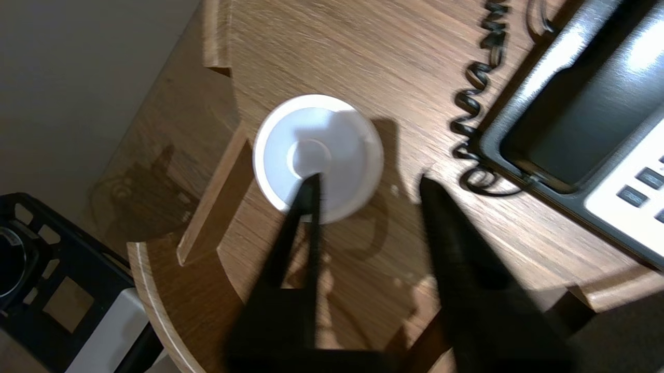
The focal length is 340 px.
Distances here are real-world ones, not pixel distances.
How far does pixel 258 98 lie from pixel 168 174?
2.942 ft

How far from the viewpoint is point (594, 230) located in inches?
8.50

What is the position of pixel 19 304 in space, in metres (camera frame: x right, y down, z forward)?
(-0.444, 0.165, 0.466)

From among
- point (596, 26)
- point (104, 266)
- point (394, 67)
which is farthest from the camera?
point (104, 266)

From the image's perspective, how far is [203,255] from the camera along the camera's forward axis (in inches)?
15.21

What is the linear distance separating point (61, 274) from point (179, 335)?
258 mm

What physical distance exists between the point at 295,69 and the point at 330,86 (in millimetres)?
31

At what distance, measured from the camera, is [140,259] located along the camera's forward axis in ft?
1.024

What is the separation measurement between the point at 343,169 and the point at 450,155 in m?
0.087

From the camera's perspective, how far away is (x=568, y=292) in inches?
9.03

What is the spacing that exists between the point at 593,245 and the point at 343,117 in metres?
0.186

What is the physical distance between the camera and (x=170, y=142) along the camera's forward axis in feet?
3.404

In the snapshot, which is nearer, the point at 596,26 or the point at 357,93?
the point at 596,26

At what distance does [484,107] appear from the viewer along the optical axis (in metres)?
0.229

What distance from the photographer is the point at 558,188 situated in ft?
0.633

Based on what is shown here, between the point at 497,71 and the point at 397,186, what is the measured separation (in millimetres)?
104

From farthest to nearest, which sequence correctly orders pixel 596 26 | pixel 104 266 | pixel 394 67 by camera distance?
pixel 104 266 → pixel 394 67 → pixel 596 26

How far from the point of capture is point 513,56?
220mm

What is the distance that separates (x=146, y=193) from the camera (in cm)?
106.9

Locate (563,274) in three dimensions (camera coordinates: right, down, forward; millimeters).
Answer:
(157, 59, 225)

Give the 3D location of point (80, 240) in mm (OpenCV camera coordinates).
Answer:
(-344, 71, 447)

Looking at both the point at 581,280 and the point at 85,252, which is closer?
the point at 581,280

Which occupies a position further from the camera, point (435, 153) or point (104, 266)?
point (104, 266)
